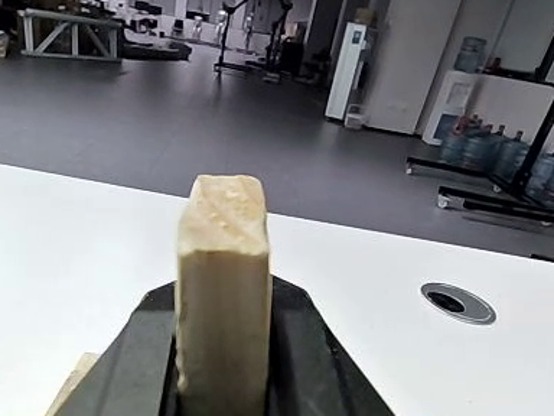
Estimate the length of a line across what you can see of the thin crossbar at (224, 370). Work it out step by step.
Actual size ≈ 1.3 cm
Opposite edges: (176, 370), (267, 370)
Apparent size = 267 - 176 = 91 px
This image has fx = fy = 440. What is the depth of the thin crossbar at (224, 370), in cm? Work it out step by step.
Distance from the camera = focal length × actual size / apparent size = 440 × 1.3 / 91 = 6.3 cm
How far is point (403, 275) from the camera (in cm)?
39.5
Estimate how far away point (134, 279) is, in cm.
31.6
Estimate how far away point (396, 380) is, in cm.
26.6
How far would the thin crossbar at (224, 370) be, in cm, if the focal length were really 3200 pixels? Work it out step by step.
Distance from the camera = focal length × actual size / apparent size = 3200 × 1.3 / 91 = 45.7 cm
